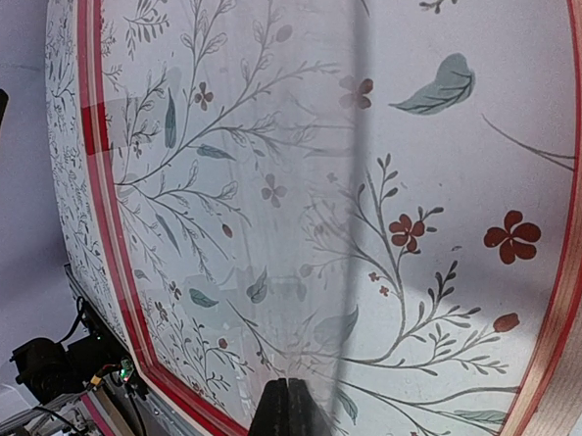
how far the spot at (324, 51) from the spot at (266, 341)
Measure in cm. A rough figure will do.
Estimated: 14 cm.
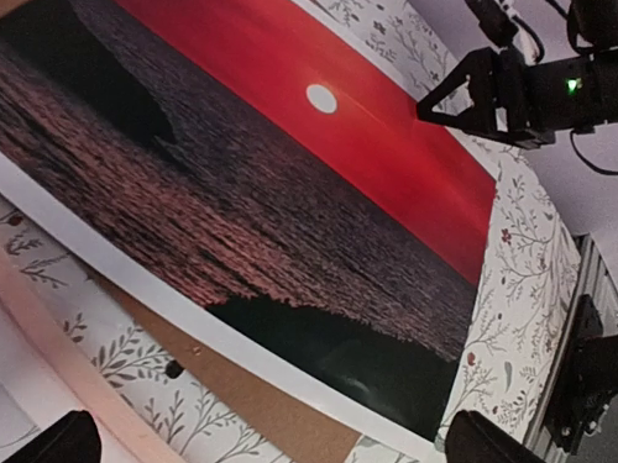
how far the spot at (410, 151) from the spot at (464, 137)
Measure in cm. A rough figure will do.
Estimated: 10 cm.
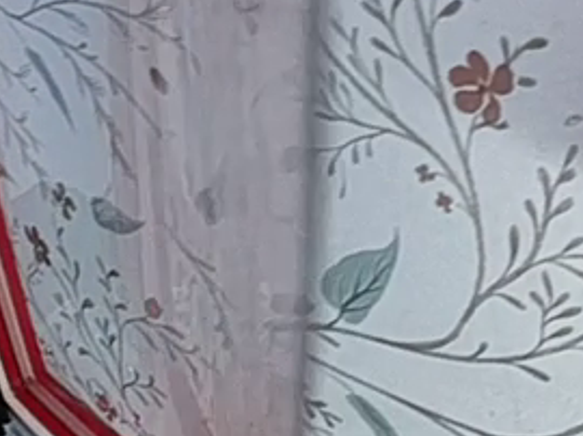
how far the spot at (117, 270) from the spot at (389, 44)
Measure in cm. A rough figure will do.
Estimated: 15 cm.
